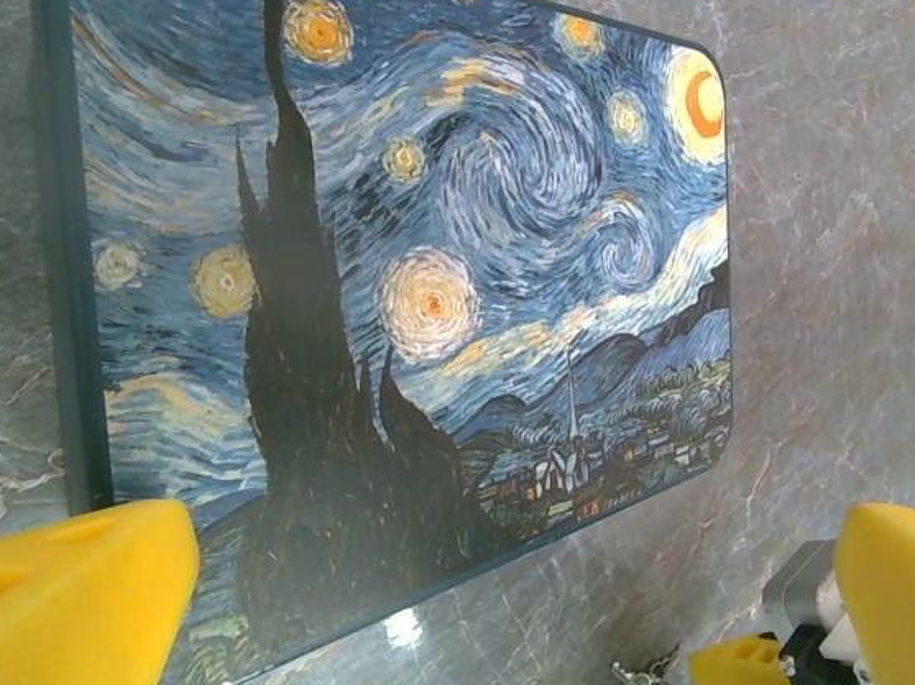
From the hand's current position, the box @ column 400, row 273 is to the left.
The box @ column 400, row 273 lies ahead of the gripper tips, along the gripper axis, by 46 mm.
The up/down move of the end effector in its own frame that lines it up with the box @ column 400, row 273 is 20 mm up.
